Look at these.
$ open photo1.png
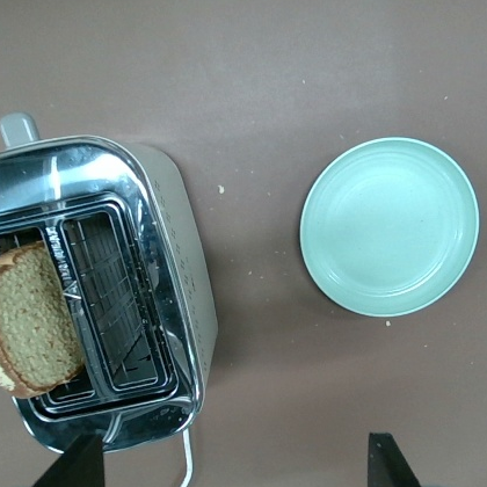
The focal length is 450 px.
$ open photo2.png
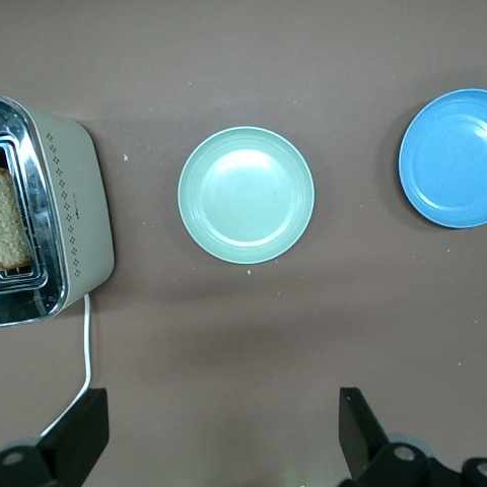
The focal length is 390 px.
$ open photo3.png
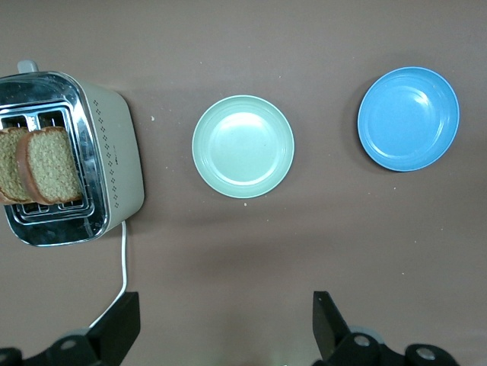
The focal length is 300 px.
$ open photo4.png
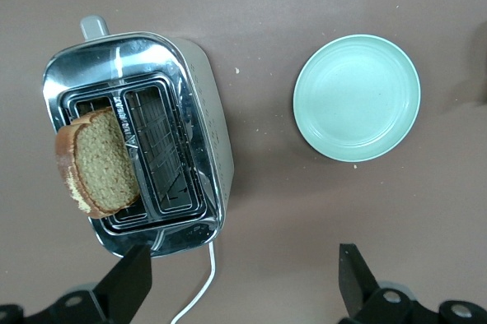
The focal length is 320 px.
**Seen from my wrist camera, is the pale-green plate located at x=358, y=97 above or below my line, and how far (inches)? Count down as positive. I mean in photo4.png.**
-3.3

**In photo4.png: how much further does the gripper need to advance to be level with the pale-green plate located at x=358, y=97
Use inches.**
14.0

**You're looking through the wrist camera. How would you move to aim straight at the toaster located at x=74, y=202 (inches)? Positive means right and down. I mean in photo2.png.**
(-8.0, -3.5)

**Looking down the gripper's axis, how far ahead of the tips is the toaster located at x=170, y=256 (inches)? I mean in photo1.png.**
7.0

